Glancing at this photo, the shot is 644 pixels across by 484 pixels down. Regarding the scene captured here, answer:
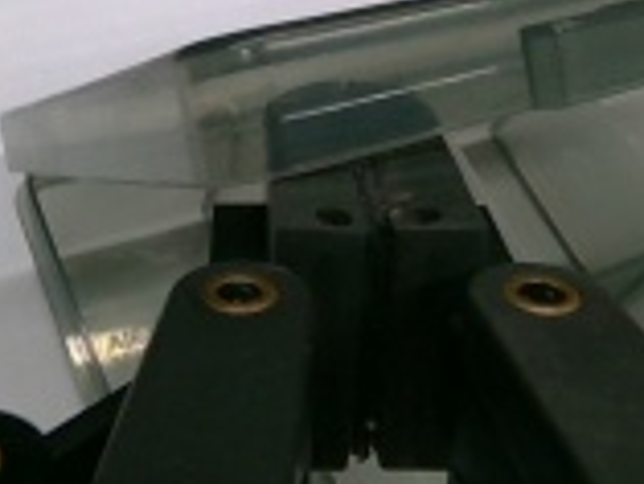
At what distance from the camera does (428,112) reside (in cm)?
8.9

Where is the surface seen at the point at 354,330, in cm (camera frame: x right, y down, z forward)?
(0.3, 0.8, 8.4)

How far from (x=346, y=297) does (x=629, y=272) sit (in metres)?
0.162

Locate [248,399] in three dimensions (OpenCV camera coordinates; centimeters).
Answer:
(-0.5, 1.1, 6.4)

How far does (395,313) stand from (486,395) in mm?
13

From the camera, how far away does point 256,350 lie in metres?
0.069

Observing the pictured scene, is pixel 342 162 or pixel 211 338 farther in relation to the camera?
pixel 342 162

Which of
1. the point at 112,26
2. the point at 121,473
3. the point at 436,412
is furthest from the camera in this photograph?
the point at 112,26

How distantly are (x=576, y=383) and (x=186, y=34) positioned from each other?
0.731 ft

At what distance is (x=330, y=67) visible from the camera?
0.278ft

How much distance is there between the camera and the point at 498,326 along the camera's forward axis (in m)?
0.074

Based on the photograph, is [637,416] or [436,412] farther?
[436,412]

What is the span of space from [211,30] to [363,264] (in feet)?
0.668

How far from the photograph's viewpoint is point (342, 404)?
8.5 cm

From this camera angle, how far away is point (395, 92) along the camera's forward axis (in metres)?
0.087

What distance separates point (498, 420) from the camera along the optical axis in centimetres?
7.2

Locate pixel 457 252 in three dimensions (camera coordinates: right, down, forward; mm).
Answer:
(12, 1, 83)

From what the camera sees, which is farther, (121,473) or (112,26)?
(112,26)

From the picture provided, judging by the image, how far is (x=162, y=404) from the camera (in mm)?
64

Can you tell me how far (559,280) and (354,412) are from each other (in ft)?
0.079

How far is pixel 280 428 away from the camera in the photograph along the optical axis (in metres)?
0.062

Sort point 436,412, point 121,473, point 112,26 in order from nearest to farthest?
point 121,473 < point 436,412 < point 112,26

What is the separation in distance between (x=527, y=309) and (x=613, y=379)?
0.010 meters
